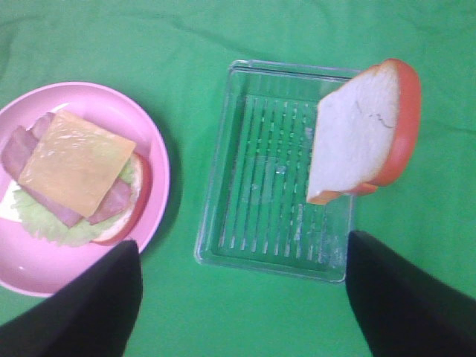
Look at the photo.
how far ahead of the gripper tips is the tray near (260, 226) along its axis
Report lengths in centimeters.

23 cm.

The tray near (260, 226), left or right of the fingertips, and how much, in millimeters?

28 mm to the right.

